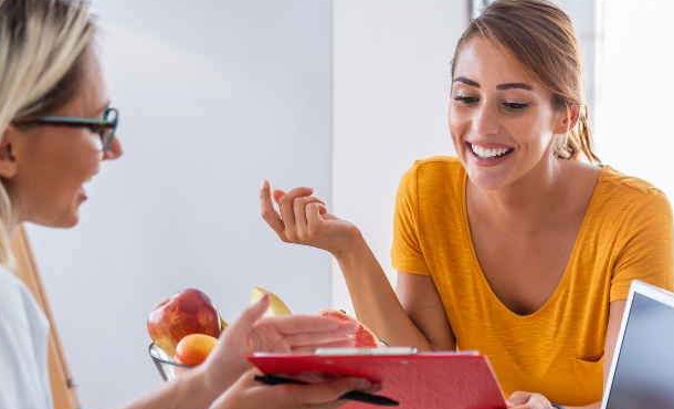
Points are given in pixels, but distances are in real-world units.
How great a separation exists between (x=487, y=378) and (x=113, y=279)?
2.02 metres

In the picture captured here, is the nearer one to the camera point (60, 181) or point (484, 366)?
point (484, 366)

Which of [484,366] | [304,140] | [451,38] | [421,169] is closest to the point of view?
[484,366]

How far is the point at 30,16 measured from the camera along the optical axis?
780 millimetres

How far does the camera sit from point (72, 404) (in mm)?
2389

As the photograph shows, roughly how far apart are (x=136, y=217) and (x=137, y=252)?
12 centimetres

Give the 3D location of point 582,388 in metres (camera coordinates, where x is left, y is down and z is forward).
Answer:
(-0.47, 0.35, 1.44)

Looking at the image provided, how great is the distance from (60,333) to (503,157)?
188 centimetres

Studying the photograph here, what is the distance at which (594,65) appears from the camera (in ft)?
10.6

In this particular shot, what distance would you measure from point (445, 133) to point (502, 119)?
63.3 inches

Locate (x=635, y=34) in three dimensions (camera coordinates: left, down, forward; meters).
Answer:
(-1.22, -0.69, 3.13)

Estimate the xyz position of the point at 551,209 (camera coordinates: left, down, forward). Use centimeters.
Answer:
(-42, 1, 151)

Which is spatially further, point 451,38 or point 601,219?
point 451,38

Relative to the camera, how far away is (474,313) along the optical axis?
1.52 meters

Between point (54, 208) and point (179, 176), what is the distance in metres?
1.58

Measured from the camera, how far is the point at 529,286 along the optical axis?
150 centimetres

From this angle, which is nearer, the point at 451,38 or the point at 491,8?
the point at 491,8

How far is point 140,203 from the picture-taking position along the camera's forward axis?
97.4 inches

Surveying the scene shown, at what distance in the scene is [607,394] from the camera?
0.89 m

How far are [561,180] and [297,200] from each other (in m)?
0.53

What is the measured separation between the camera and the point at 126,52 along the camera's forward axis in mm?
2426

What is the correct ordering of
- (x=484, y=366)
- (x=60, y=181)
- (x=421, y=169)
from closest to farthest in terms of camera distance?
(x=484, y=366)
(x=60, y=181)
(x=421, y=169)

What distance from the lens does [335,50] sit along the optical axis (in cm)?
217
